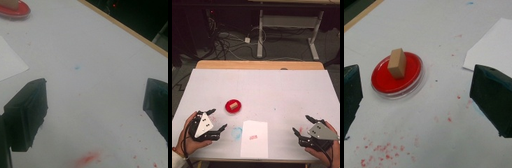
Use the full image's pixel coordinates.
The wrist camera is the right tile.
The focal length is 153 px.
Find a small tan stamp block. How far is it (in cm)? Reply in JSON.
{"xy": [397, 63], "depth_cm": 19.0}
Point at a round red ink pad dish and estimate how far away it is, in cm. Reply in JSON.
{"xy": [384, 79], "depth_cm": 21.7}
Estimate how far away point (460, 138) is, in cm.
14.7
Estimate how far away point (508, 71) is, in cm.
17.3
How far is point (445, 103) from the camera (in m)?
0.176
